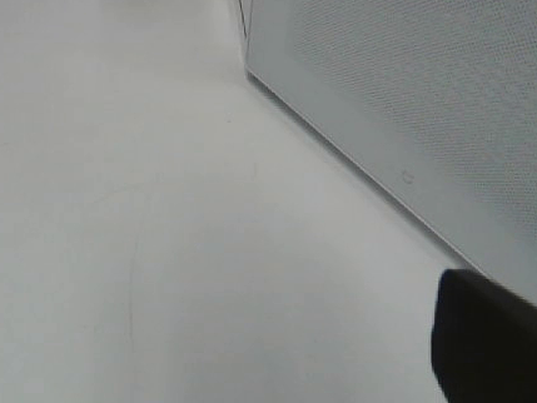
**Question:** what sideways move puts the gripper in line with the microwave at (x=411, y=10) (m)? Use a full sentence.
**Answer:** The side offset from the fingertips to the microwave at (x=411, y=10) works out to 0.135 metres to the right.

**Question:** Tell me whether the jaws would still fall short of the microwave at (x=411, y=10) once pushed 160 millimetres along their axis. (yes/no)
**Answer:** Yes.

